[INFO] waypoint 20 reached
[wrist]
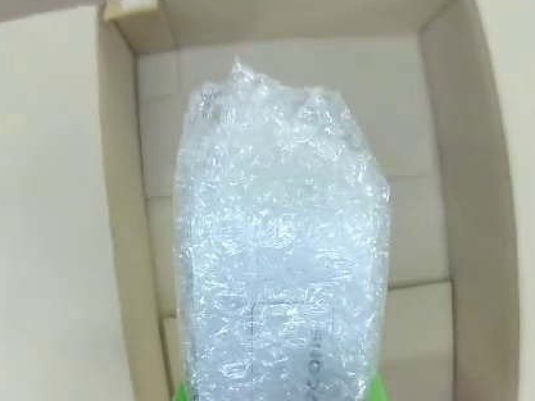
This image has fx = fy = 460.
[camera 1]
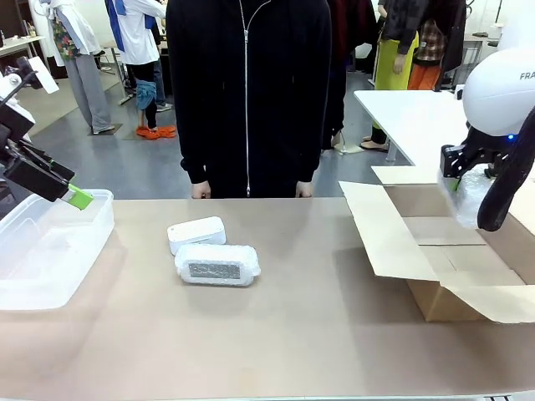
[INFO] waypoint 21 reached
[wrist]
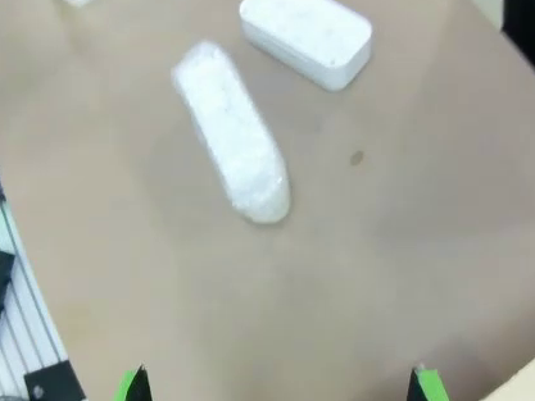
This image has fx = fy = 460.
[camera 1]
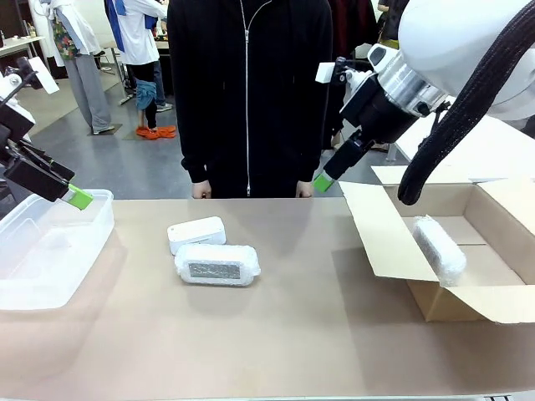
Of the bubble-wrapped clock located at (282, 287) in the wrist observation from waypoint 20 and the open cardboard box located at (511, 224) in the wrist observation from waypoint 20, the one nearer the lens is the bubble-wrapped clock.
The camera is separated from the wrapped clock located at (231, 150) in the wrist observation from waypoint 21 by 385mm.
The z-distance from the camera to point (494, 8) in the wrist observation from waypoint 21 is 1492mm.
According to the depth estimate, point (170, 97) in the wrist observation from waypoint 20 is 369mm from the camera.
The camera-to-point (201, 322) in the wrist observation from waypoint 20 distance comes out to 106mm.
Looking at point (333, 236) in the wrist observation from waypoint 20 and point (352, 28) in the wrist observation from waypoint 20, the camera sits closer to point (333, 236) in the wrist observation from waypoint 20.
